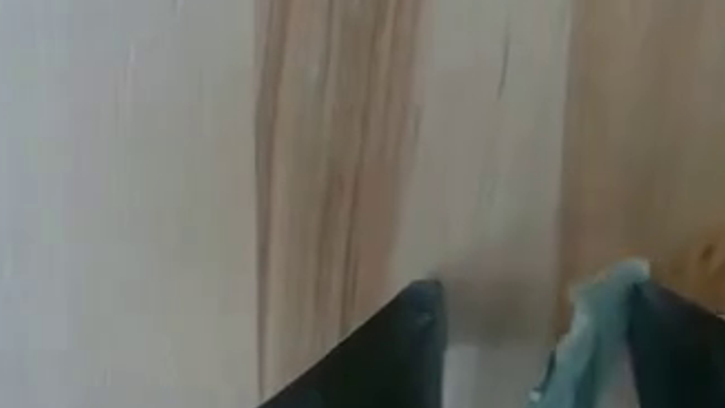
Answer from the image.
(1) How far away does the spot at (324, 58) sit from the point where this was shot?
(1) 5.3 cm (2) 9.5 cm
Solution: 2
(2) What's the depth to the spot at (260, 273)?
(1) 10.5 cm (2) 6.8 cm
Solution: 1
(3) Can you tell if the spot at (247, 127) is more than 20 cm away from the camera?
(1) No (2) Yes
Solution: 1
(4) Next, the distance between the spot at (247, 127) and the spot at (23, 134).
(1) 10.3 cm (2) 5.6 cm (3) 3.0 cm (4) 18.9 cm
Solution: 3
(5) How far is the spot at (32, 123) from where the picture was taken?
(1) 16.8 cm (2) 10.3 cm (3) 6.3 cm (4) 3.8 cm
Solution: 2
